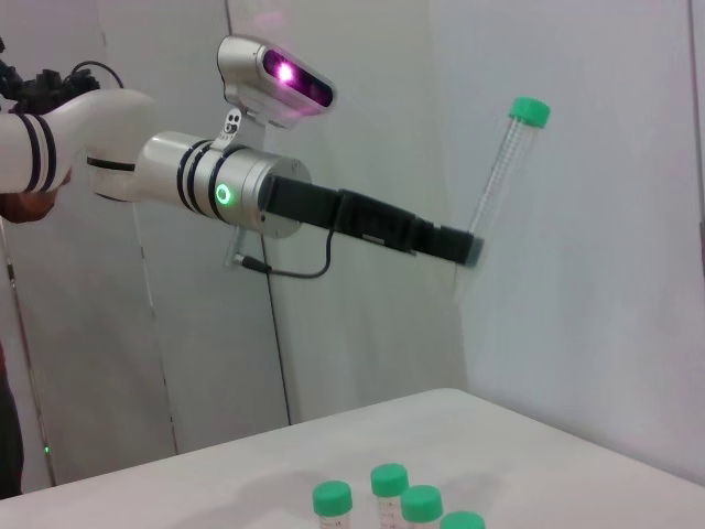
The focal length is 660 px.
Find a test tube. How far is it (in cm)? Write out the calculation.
Location: (332, 495)
Edge pixels: (313, 504), (351, 504)
Apparent size = 351 - 313 = 38 px
True size ≈ 2.0 cm
Depth = focal length × true size / apparent size = 660 × 2.0 / 38 = 34.7 cm
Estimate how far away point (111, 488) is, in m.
0.697
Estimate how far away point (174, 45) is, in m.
1.746
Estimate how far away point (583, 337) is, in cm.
70.2
